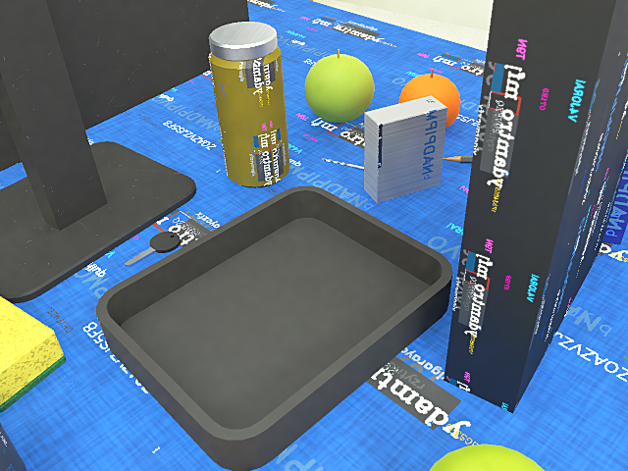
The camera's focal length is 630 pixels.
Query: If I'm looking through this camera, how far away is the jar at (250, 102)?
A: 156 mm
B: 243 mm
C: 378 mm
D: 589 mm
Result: D
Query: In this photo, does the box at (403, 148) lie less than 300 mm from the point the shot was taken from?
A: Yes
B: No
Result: B
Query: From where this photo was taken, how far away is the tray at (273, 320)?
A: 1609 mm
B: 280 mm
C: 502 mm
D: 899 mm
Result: C
